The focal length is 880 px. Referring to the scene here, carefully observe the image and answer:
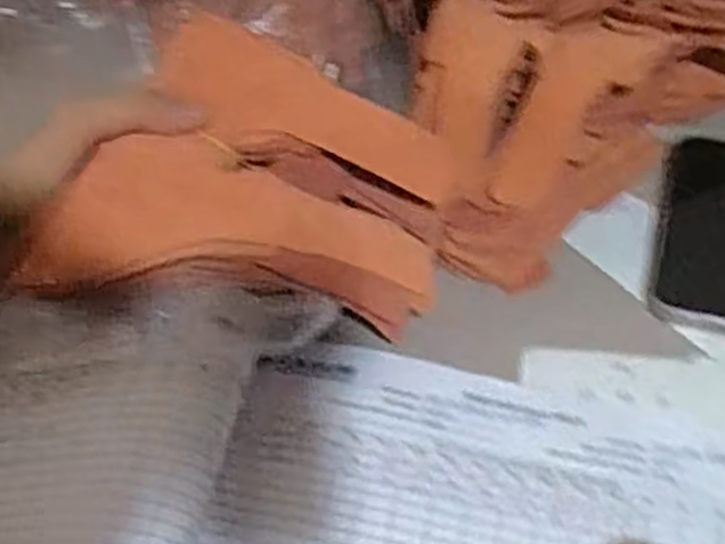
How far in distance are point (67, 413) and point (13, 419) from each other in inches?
1.19

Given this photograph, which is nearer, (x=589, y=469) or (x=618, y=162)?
(x=589, y=469)

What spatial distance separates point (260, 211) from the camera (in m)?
0.409

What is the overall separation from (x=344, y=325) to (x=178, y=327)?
8.2cm

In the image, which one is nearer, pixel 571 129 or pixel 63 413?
pixel 63 413

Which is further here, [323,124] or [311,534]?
[323,124]

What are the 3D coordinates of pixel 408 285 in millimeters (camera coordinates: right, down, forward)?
(22, 7, 420)

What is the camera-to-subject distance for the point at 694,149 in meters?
0.548

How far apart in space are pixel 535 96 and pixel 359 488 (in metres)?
0.246

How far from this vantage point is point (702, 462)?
0.400 meters

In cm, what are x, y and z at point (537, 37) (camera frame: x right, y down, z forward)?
(10.1, -13.6, 51.5)

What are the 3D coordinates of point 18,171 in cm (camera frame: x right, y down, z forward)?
(-17.0, -5.0, 43.4)

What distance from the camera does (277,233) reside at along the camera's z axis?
400 mm

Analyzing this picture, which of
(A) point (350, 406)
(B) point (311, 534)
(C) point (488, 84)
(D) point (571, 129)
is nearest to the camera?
(B) point (311, 534)

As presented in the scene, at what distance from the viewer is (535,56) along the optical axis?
1.674 feet

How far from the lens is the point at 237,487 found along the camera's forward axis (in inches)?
14.97

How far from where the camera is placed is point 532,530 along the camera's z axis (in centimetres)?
37.8

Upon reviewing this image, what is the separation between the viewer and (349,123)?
1.365ft

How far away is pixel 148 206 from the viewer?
410mm

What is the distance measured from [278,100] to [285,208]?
0.180 ft

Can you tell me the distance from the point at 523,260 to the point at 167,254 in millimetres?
196

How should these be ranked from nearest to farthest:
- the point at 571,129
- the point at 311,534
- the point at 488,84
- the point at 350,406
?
the point at 311,534
the point at 350,406
the point at 571,129
the point at 488,84

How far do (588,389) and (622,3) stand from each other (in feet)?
0.724
